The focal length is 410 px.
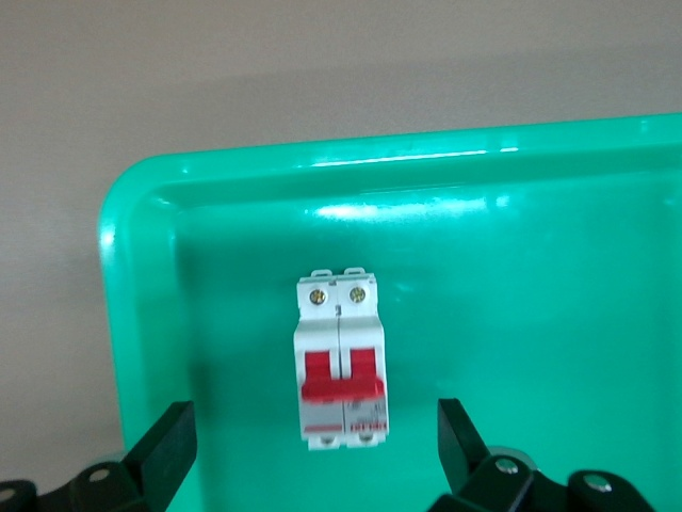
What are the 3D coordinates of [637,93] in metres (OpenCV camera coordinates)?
(0.156, -0.087, 0.216)

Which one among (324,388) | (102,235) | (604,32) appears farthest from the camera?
(604,32)

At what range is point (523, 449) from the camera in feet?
0.754

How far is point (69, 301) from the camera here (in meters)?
0.223

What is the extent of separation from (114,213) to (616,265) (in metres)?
0.259

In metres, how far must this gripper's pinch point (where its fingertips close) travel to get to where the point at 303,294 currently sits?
0.045

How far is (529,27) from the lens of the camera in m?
0.214

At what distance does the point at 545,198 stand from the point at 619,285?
63 millimetres

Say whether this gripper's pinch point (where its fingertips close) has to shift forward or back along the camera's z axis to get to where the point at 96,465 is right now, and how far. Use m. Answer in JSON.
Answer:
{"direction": "back", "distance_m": 0.058}

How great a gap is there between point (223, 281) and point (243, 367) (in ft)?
0.160

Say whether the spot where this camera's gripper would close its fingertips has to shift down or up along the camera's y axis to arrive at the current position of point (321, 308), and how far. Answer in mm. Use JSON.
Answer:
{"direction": "up", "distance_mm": 39}

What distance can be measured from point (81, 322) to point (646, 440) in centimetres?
32.1

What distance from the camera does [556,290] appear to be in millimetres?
224

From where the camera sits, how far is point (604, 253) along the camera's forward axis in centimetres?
22.2

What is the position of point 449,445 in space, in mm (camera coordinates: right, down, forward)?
(34, 60, 132)

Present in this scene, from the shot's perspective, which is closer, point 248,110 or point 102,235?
point 102,235

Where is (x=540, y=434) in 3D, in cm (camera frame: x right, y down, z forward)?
(11.1, 9.9, 22.9)

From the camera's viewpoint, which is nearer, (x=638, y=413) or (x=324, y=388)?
(x=324, y=388)

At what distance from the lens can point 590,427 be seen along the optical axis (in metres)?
0.229

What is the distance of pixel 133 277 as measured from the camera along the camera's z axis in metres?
0.198

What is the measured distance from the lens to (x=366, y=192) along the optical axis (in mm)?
218

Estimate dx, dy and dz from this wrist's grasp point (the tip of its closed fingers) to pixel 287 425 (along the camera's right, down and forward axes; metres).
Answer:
(-0.020, 0.033, 0.064)

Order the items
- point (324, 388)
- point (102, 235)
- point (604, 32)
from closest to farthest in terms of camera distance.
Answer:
1. point (324, 388)
2. point (102, 235)
3. point (604, 32)

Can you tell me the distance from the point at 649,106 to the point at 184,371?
0.287 metres

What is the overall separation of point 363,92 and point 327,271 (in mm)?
96

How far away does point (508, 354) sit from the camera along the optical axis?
8.90 inches

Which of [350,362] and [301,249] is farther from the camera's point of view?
[301,249]
